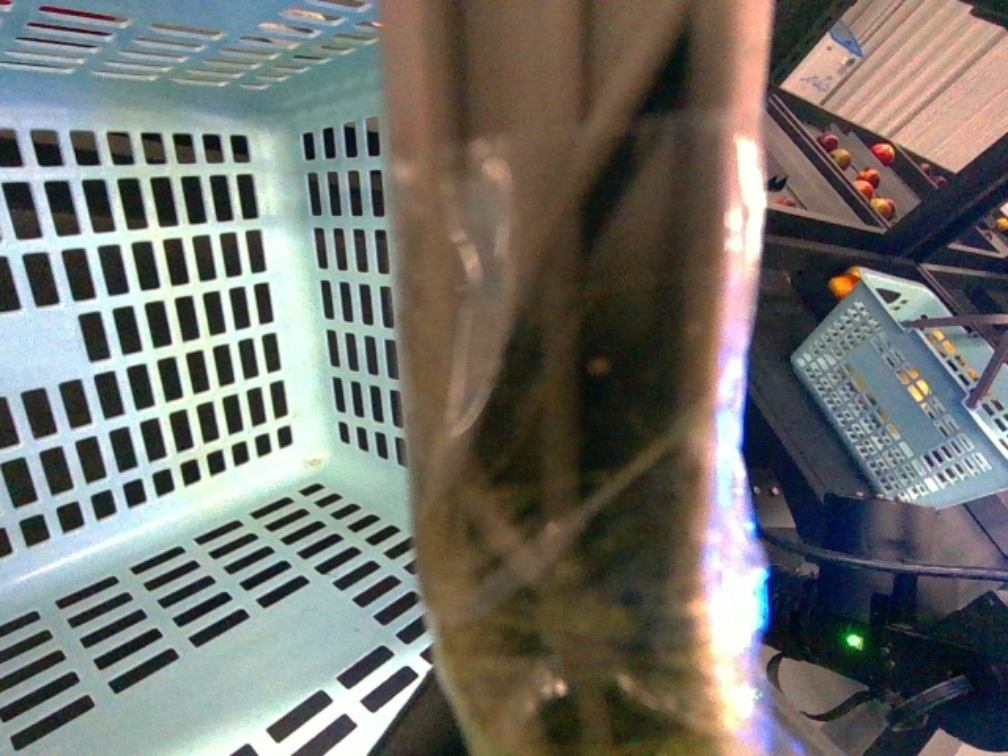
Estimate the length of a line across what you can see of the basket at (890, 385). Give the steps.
Real size: about 36.2 cm
Edges: (850, 295), (984, 495)
Size in the image = sqrt((984 - 850)^2 + (495 - 295)^2) = 241 px
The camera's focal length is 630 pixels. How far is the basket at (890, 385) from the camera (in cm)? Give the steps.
Depth = focal length * real size / size in the image = 630 * 36.2 / 241 = 94.6 cm
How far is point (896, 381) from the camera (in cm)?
99.4
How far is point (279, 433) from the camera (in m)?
0.36
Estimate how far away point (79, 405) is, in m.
0.28
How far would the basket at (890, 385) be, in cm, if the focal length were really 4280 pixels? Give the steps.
Depth = focal length * real size / size in the image = 4280 * 36.2 / 241 = 642.9 cm
